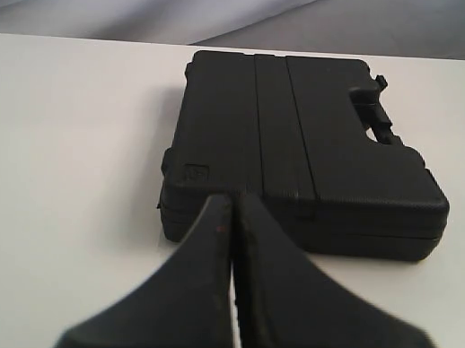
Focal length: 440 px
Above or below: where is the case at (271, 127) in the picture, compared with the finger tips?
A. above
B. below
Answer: A.
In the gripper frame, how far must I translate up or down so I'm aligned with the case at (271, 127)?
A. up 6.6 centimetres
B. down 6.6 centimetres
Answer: B.
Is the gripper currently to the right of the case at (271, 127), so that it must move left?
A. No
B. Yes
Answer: A.
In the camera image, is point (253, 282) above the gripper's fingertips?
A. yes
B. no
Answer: B.
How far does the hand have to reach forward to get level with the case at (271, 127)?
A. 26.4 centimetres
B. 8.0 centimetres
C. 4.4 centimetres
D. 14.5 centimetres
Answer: A.
